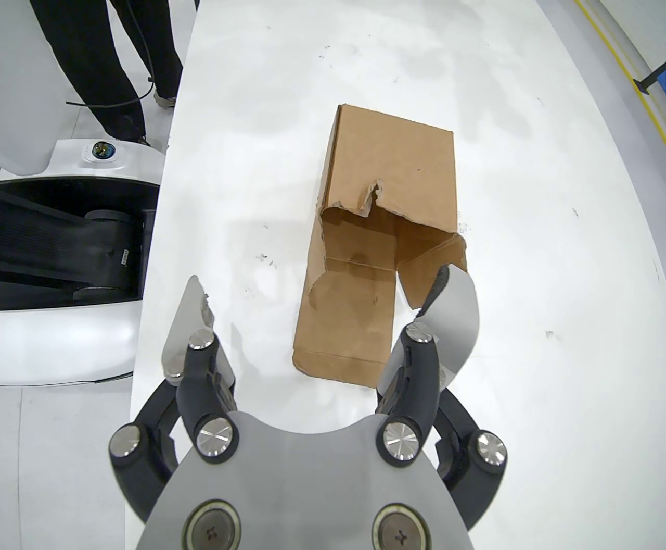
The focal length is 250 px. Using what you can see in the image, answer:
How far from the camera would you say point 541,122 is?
0.30 meters

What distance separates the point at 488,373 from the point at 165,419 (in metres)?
0.24

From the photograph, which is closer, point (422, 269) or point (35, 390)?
point (422, 269)

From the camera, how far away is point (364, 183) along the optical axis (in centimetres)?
14.7

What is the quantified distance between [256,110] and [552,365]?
383 mm

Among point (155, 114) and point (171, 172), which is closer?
point (171, 172)

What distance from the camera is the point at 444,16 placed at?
32.9cm

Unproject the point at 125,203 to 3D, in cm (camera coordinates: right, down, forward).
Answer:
(-47.0, -17.3, 61.7)

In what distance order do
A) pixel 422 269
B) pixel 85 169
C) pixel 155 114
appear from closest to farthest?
pixel 422 269 < pixel 85 169 < pixel 155 114

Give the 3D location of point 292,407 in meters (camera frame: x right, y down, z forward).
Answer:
(-0.017, 0.101, 0.185)

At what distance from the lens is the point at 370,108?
0.27 meters

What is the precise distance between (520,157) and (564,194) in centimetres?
7.1

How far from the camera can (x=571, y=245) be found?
0.826 feet

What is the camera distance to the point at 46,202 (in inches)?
21.81

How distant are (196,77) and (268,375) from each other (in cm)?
30.4

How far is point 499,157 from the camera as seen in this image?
27.1 centimetres

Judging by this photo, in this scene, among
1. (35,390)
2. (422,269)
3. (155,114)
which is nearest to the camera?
(422,269)

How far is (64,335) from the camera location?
47.1cm

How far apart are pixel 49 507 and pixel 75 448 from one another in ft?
0.66

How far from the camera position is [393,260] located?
0.22 m

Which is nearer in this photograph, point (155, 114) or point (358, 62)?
point (358, 62)

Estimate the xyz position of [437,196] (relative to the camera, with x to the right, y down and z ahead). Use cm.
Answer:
(7.6, -4.7, 14.9)

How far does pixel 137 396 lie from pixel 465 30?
59.1 centimetres
